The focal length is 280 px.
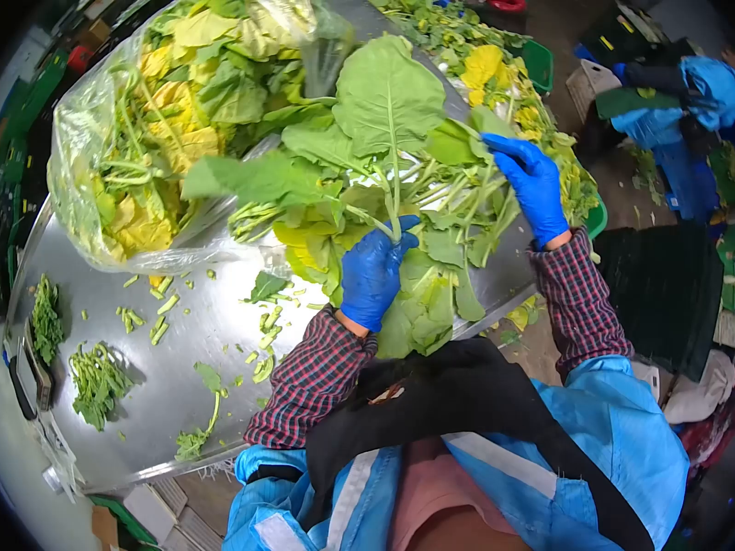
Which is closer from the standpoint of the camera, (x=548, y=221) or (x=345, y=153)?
(x=345, y=153)

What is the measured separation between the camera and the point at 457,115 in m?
0.559

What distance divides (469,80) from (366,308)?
70.7 centimetres

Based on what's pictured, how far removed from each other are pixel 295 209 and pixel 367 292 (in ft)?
0.649

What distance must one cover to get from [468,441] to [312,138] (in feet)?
0.903

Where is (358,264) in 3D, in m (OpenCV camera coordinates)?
(-0.010, -0.013, 0.315)

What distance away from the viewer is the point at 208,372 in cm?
53.6

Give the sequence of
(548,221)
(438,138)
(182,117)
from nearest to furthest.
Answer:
1. (548,221)
2. (182,117)
3. (438,138)

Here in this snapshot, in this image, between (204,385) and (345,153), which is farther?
(204,385)

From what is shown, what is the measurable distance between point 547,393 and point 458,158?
45.0 cm

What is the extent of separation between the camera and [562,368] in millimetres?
315

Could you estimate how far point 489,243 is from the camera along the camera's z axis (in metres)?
0.508

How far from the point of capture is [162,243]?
1.330 feet

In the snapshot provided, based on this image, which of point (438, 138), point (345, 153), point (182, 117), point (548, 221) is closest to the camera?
point (345, 153)

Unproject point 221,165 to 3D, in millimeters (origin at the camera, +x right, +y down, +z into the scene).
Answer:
(-137, -103, 224)

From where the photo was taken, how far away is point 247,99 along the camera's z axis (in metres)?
0.342

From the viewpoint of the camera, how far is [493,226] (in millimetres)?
512

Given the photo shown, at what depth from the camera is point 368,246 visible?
0.308 m

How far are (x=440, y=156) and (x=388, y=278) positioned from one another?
1.095 feet

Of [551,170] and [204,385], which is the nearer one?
[551,170]

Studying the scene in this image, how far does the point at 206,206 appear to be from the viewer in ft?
1.579

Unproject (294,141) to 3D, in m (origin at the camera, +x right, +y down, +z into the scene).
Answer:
(-0.066, -0.118, 0.225)

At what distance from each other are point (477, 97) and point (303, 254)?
65.1 centimetres
